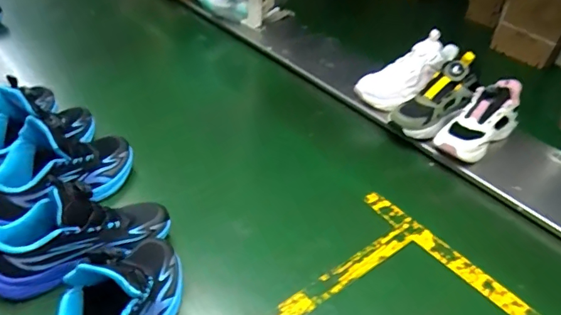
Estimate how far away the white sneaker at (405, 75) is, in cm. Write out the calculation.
Edges: (366, 103), (453, 43)
Real span parallel to the image plane ≈ 23.3 cm
Apparent span = √((453 - 366)² + (103 - 43)²) = 106 px
Focal length ≈ 440 px
Depth = focal length × real span / apparent span = 440 × 23.3 / 106 = 96.7 cm
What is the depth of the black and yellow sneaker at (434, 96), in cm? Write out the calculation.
Edges: (394, 125), (474, 54)
Real span parallel to the image plane ≈ 23.0 cm
Apparent span = √((474 - 394)² + (125 - 54)²) = 107 px
Depth = focal length × real span / apparent span = 440 × 23.0 / 107 = 94.6 cm
